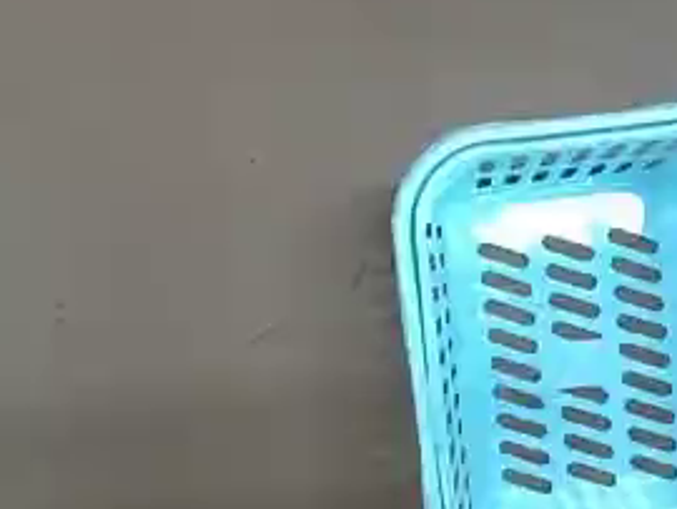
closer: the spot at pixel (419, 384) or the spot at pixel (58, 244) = the spot at pixel (419, 384)
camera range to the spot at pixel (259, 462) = 63.2 centimetres
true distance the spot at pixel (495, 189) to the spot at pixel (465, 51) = 9.7 centimetres
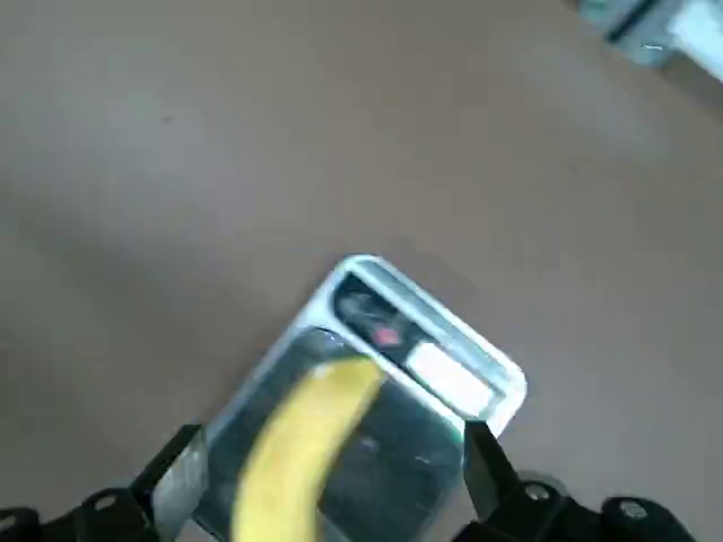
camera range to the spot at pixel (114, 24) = 33.2 centimetres
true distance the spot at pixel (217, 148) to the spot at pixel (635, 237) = 32.3 centimetres
